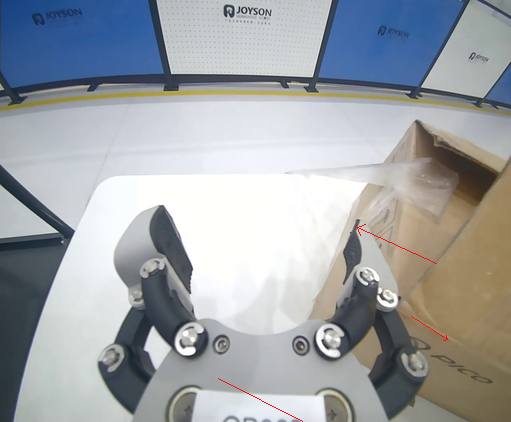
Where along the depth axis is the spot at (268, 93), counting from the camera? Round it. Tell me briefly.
Approximately 1.9 meters.
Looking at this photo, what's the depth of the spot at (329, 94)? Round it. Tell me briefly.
Close to 2.1 meters.
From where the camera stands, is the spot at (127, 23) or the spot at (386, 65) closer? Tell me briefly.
The spot at (127, 23).
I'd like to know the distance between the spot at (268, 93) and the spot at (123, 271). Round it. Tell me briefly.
roughly 2.2 meters
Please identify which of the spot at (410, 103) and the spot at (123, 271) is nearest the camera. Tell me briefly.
That would be the spot at (123, 271).
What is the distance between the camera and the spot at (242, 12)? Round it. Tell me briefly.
The depth is 1.5 meters.
